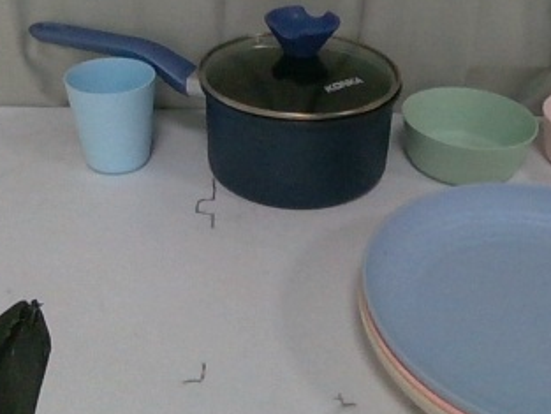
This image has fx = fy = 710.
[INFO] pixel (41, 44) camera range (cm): 65.0
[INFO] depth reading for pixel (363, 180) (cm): 58.1
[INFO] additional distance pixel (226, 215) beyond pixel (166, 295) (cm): 8.1
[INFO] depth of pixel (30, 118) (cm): 69.0
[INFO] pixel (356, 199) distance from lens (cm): 59.0
